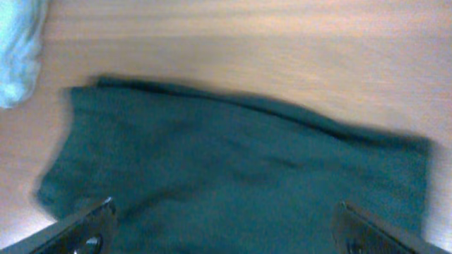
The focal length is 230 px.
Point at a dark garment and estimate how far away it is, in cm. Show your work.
Location: (227, 170)
Endpoints: (56, 159), (424, 197)
Size in pixels = √((424 − 56)² + (197 − 159)²) = 370 px
Physical size ≈ 53.8 cm
Depth = focal length × physical size / size in pixels = 230 × 53.8 / 370 = 33.4 cm
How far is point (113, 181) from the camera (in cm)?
36.3
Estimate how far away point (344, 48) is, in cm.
31.2
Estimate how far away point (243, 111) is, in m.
0.331
